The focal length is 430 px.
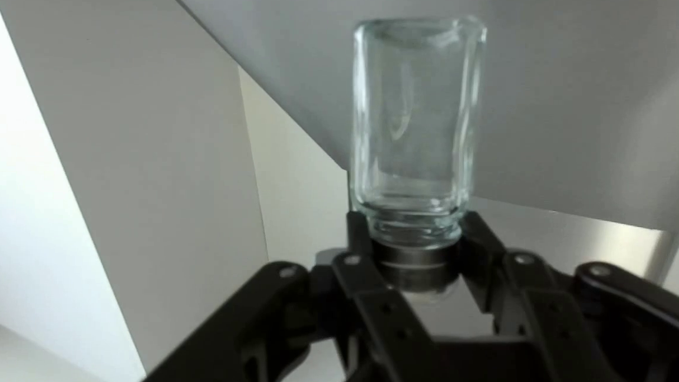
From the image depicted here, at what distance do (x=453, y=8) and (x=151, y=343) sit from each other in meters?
0.614

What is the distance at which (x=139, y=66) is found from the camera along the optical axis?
52.5cm

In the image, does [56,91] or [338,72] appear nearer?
[338,72]

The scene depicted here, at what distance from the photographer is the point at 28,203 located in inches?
21.33

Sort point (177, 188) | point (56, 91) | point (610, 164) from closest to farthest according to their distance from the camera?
point (610, 164) < point (56, 91) < point (177, 188)

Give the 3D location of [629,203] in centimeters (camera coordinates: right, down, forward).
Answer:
(19.0, 0.8, 28.9)

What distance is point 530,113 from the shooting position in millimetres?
265

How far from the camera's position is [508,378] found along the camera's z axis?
0.279 ft

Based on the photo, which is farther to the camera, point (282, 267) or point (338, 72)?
point (338, 72)

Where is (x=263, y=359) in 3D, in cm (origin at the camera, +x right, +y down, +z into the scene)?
(-1.8, 4.0, 10.1)

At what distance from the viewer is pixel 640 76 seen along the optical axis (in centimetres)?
22.2

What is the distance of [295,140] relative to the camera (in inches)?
27.72

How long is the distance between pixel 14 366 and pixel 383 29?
38.10 inches

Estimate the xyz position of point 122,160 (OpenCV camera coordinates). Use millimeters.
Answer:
(-268, -38, 528)

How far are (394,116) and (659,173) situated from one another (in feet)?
0.685

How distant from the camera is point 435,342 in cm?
9.1

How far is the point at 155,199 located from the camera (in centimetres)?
58.8

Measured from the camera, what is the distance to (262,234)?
0.849 meters

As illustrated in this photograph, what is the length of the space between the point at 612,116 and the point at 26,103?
513mm

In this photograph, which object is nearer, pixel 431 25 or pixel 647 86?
pixel 431 25

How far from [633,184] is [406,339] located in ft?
0.847

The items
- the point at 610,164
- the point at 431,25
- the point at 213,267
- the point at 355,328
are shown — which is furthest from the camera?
the point at 213,267

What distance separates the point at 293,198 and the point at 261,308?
670 millimetres
